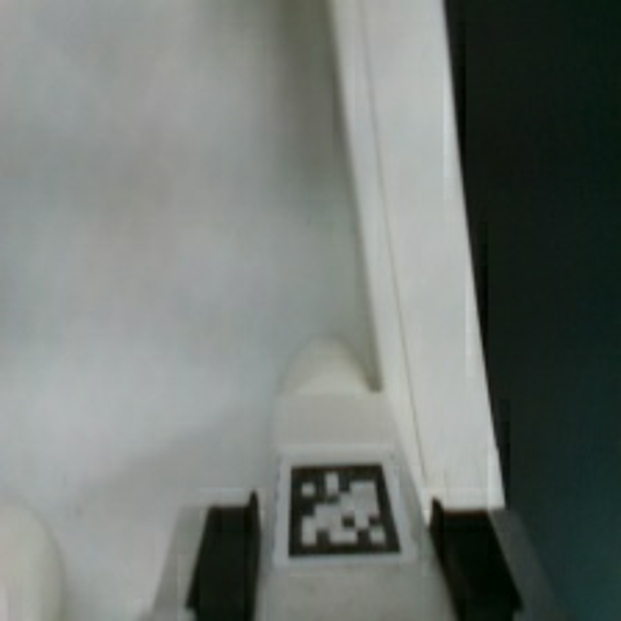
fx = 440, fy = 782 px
Prompt: Depth of pixel 439,456 from the viewer, in millimeters?
Response: 125 millimetres

Prompt: Quick one: depth of pixel 589,547, in millimeters?
Response: 159 millimetres

Prompt: Give the depth of pixel 231,42 relative to the camera. (Unit: millimeters)
Response: 135 millimetres

Prompt: From the camera, how far is pixel 29,137, in millimeters?
Response: 138 millimetres

Prompt: Please report the distance between the lens and pixel 492,292. (Unit: millimeters)
Response: 148 millimetres

Prompt: Please give distance of pixel 231,42 from pixel 170,367. (Unit: millimeters)
Response: 63 millimetres

Prompt: Please estimate how far pixel 589,547 lies from pixel 95,325. (Unit: millimeters)
Response: 178 millimetres

